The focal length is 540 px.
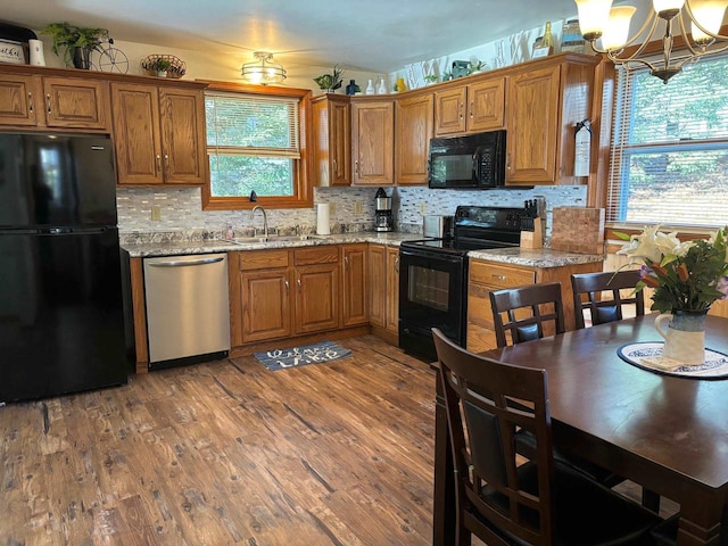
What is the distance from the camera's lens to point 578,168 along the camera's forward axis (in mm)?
3447

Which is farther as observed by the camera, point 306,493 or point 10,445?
point 10,445

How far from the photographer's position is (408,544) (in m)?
2.03

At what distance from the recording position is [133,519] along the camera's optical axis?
220 cm

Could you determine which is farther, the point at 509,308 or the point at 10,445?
the point at 10,445

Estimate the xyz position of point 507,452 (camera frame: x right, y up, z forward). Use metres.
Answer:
(0.35, -0.43, 1.31)

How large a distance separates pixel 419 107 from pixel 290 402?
258 cm

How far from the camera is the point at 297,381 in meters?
3.74

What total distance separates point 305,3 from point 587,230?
2.25m

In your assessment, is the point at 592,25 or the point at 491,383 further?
the point at 592,25

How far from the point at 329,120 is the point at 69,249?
237 centimetres

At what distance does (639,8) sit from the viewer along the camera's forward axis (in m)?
3.22

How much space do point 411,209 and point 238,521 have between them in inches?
140

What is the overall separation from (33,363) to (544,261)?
126 inches

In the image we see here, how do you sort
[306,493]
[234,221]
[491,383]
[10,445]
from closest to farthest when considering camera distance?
[491,383]
[306,493]
[10,445]
[234,221]

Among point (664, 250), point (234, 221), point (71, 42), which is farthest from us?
point (234, 221)

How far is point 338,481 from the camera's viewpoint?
248 centimetres

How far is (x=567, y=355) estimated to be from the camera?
1843mm

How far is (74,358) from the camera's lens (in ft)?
11.3

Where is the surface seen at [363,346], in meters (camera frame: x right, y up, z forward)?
(0.00, -0.62, 4.57)

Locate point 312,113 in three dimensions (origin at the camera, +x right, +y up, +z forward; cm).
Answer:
(-47, 144, 492)

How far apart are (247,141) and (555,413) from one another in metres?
4.01

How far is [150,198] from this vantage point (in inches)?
168
